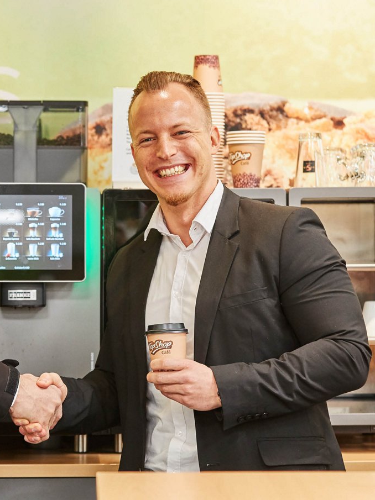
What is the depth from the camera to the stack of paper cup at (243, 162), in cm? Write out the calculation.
Edge pixels: (245, 130), (245, 188)
Real size across the view ~ 22.4 cm
Size in the image = 188 - 130 = 58 px
Focal length ~ 780 px
Distance from the camera = focal length * real size / size in the image = 780 * 22.4 / 58 = 301.2 cm
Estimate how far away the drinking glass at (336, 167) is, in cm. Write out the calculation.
Edge pixels: (338, 147), (338, 186)
Real size across the view ~ 15.3 cm
Size in the image = 186 - 147 = 39 px
Distance from the camera = focal length * real size / size in the image = 780 * 15.3 / 39 = 306.0 cm
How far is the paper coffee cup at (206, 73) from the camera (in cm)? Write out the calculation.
Edge pixels: (208, 54), (208, 92)
Real size across the view ~ 14.8 cm
Size in the image = 92 - 54 = 38 px
Distance from the camera = focal length * real size / size in the image = 780 * 14.8 / 38 = 303.8 cm
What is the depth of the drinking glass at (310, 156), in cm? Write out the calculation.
Edge pixels: (310, 132), (308, 187)
Real size across the view ~ 21.8 cm
Size in the image = sqrt((310 - 308)**2 + (187 - 132)**2) = 55 px
Distance from the camera = focal length * real size / size in the image = 780 * 21.8 / 55 = 309.2 cm
